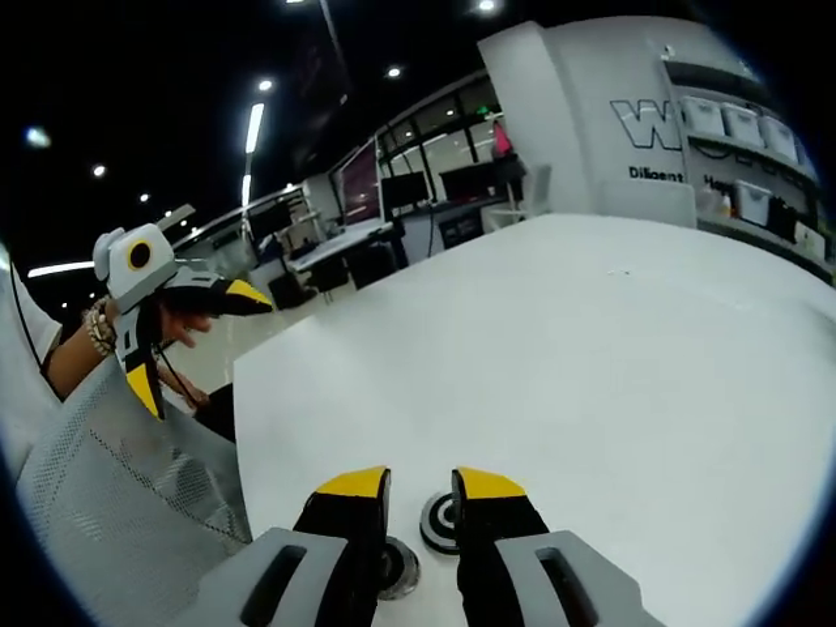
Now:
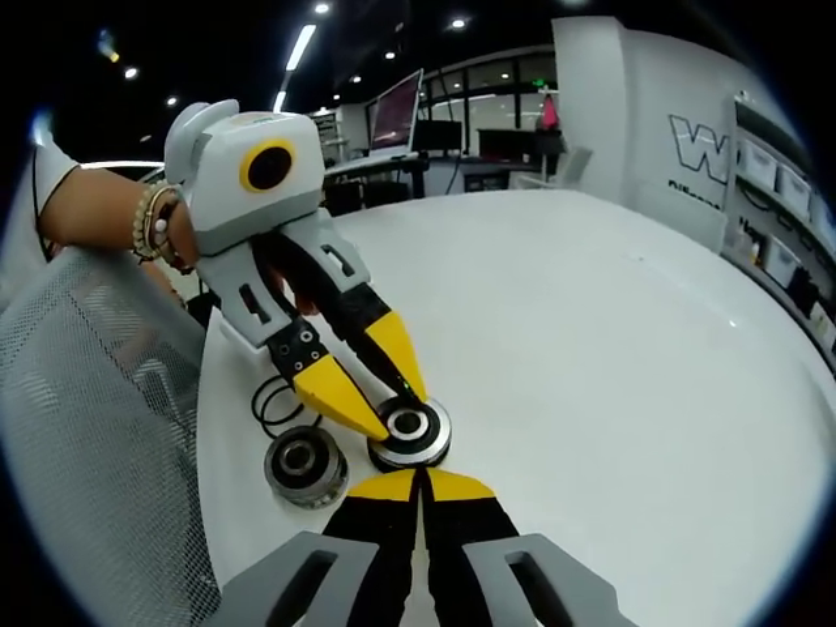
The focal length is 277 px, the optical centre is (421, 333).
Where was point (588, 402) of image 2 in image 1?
[605, 443]
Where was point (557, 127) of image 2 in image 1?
[511, 151]
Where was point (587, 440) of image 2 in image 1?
[610, 478]
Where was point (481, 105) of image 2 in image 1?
[436, 147]
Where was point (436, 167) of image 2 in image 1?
[411, 224]
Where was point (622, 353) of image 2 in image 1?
[628, 383]
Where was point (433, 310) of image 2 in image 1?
[447, 392]
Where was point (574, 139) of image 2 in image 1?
[530, 158]
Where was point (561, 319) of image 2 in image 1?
[565, 368]
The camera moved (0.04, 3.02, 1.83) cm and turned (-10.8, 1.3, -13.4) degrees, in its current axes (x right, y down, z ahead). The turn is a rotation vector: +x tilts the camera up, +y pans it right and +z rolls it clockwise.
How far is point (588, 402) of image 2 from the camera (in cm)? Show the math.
Same point in image 1: (605, 443)
Lens distortion: too large to triangulate
Estimated depth ≈ 15.2 cm
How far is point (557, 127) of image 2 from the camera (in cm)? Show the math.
Same point in image 1: (511, 151)
Lens distortion: too large to triangulate
Estimated depth ≈ 157.8 cm
